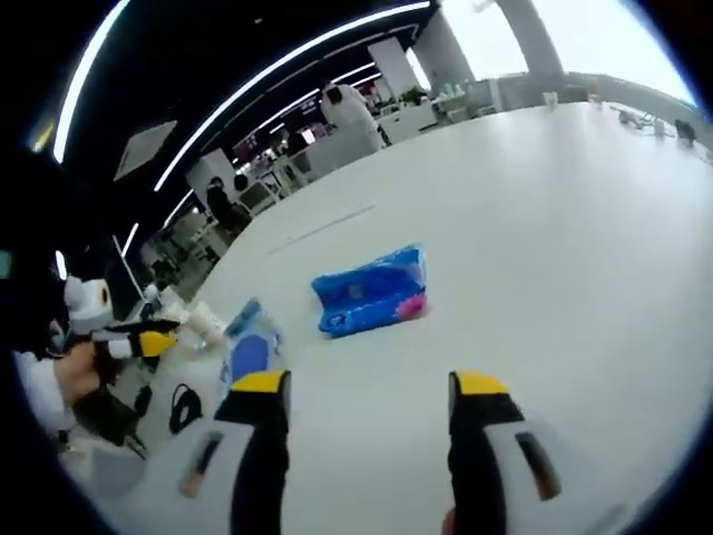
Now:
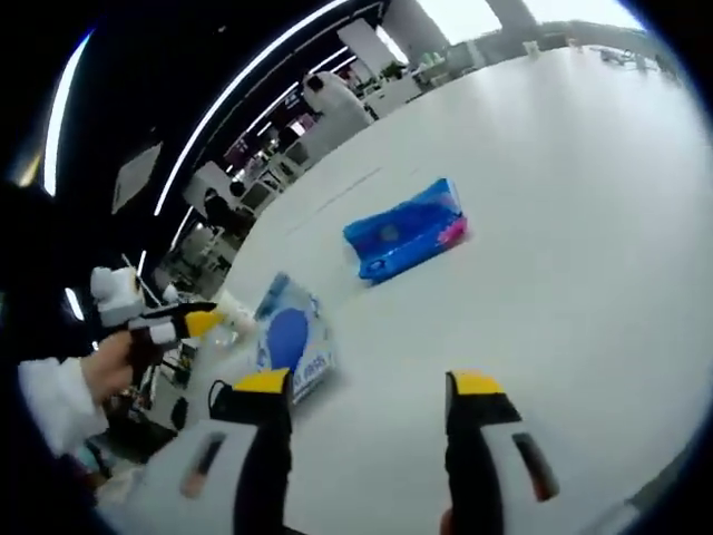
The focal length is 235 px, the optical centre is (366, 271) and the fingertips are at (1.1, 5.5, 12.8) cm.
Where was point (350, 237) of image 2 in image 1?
[317, 288]
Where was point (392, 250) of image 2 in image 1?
[355, 308]
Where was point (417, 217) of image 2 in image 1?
[383, 281]
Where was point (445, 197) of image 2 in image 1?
[412, 268]
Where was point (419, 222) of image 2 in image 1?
[384, 286]
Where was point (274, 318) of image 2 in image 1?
[241, 340]
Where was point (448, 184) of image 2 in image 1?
[418, 256]
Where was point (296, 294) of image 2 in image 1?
[264, 324]
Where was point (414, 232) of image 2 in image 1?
[378, 295]
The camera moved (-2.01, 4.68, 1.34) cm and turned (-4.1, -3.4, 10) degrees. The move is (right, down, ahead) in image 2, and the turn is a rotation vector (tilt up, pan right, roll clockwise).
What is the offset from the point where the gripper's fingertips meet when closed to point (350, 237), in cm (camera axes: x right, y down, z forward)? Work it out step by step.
Match in image 1: (317, 288)
Lens distortion: small
Without the rotation = (317, 288) rotated by (4.1, 3.4, -10) degrees = (334, 278)
Shift in y = 278 - 237 = 41 px
Pixels from centre = 278 - 271 = 7 px
Depth = (focal length × move down - pixels from centre × move ahead) / shift = (235 × 4.68 - 7 × 1.34) / 41 = (1099.8 - 9.38) / 41 = 1090.42 / 41 = 26.6 cm
Right of the camera = (x - centre x) × depth / focal length = (350 - 366) × 26.6 / 235 = -1.8 cm
Down from the camera = (y - centre y) × depth / focal length = (237 - 271) × 26.6 / 235 = -3.8 cm
From the fingertips = (right, down, depth) - fingertips = (-1.8, -3.8, 26.6) - (1.1, 5.5, 12.8) = (-2.9, -9.3, 13.8) cm
If I closed now, would that point be between the fingertips? no
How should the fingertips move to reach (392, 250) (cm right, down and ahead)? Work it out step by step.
Match in image 1: (355, 308)
Lens distortion: small
Without the rotation = (355, 308) rotated by (4.1, 3.4, -10) degrees = (374, 291)
Shift in y = 291 - 250 = 41 px
Pixels from centre = 291 - 271 = 20 px
Depth = (focal length × move down - pixels from centre × move ahead) / shift = (235 × 4.68 - 20 × 1.34) / 41 = (1099.8 - 26.8) / 41 = 1073 / 41 = 26.2 cm
Right of the camera = (x - centre x) × depth / focal length = (392 - 366) × 26.2 / 235 = 2.9 cm
Down from the camera = (y - centre y) × depth / focal length = (250 - 271) × 26.2 / 235 = -2.3 cm
From the fingertips = (right, down, depth) - fingertips = (2.9, -2.3, 26.2) - (1.1, 5.5, 12.8) = (1.8, -7.8, 13.4) cm
If I closed now, would that point be between the fingertips? no
